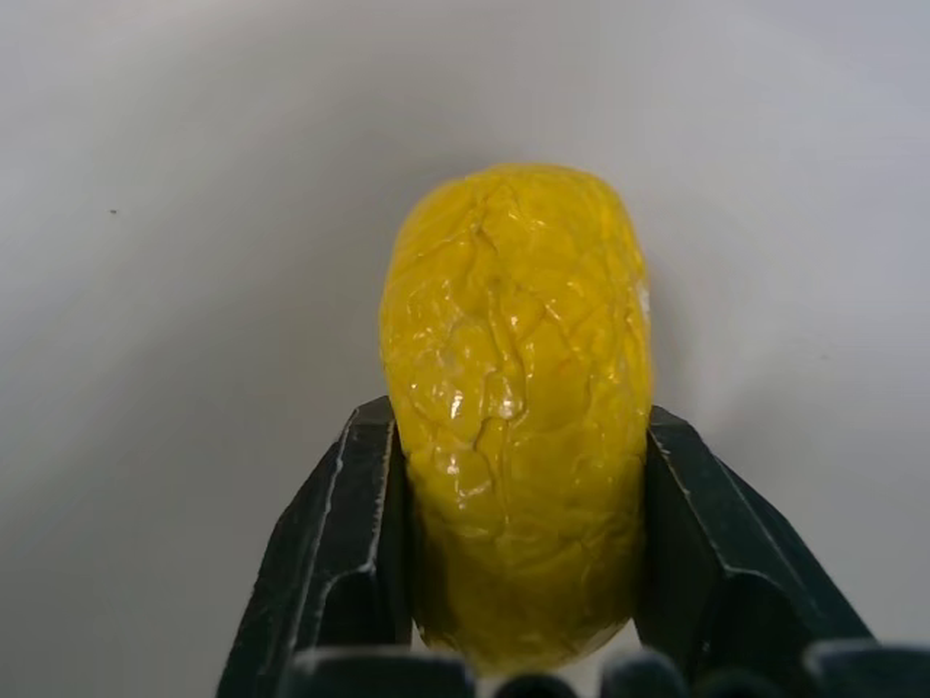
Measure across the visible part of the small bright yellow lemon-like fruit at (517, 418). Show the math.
Real size: about 3.1 cm
Endpoints: (399, 424), (648, 412)
Size in pixels = sqrt((648 - 399)^2 + (424 - 412)^2) = 249 px
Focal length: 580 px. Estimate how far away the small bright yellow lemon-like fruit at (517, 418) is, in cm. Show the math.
Depth = focal length * real size / size in pixels = 580 * 3.1 / 249 = 7.2 cm
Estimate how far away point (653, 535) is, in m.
0.070
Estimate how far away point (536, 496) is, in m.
0.065
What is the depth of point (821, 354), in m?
0.121
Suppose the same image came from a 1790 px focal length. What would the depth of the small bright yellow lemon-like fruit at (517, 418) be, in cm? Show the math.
Depth = focal length * real size / size in pixels = 1790 * 3.1 / 249 = 22.3 cm
